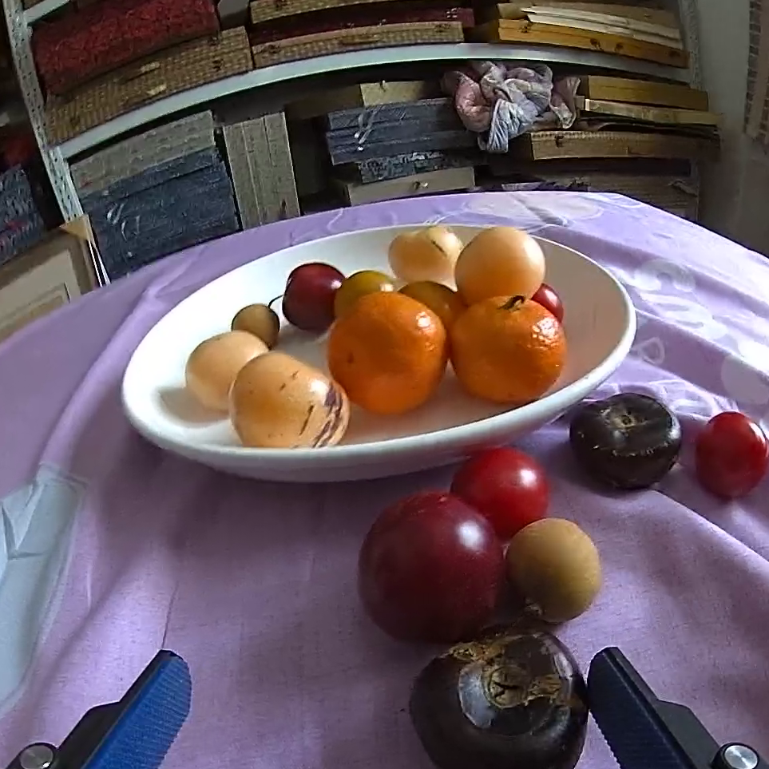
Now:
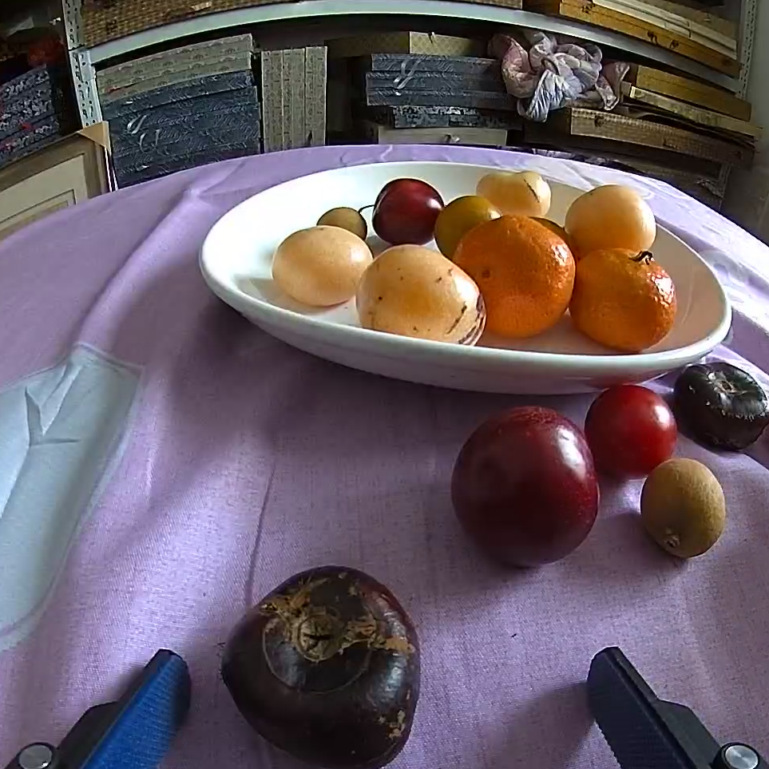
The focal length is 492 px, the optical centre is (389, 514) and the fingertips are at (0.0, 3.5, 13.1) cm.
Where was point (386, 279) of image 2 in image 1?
[241, 392]
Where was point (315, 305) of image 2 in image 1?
[221, 411]
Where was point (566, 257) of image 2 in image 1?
[427, 325]
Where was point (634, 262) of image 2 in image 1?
[504, 311]
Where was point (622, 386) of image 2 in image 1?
[484, 452]
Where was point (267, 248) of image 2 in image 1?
[191, 355]
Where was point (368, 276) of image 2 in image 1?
[234, 390]
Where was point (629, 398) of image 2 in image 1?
[489, 463]
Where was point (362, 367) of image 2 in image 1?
[246, 474]
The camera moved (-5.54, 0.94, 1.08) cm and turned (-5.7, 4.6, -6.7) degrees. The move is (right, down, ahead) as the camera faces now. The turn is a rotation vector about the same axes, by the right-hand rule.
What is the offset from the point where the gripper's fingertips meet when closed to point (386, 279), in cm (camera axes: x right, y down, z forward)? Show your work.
In image 1: (241, 392)
Lens distortion: large, but it mostly cancels out here
Corrected for the turn = (241, 392) rotated by (5.7, -4.6, 6.7) degrees = (210, 314)
Shift in x = 210 - 386 = -176 px
Pixels from centre = 210 - 389 = -179 px
Depth = (focal length * move right - pixels from centre * move ahead) / shift = (492 * (-5.54) - (-179) * 1.08) / (-176) = (-2725.68 - (-193.32)) / (-176) = -2532.36 / (-176) = 14.4 cm
Right of the camera: about -0.1 cm
Down from the camera: about -7.5 cm
Offset = (right, down, depth) - fingertips = (-0.1, -7.5, 14.4) - (0.0, 3.5, 13.1) = (-0.1, -11.0, 1.3) cm
Between the fingers? no
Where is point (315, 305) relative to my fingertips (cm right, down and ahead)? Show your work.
In image 1: (221, 411)
Lens distortion: large, but it mostly cancels out here
Corrected for the turn = (221, 411) rotated by (5.7, -4.6, 6.7) degrees = (187, 332)
Shift in x = 187 - 315 = -128 px
Pixels from centre = 187 - 389 = -202 px
Depth = (focal length * move right - pixels from centre * move ahead) / shift = (492 * (-5.54) - (-202) * 1.08) / (-128) = (-2725.68 - (-218.16)) / (-128) = -2507.52 / (-128) = 19.6 cm
Right of the camera: about -3.1 cm
Down from the camera: about -9.0 cm
Offset = (right, down, depth) - fingertips = (-3.1, -9.0, 19.6) - (0.0, 3.5, 13.1) = (-3.1, -12.5, 6.5) cm
Between the fingers? no
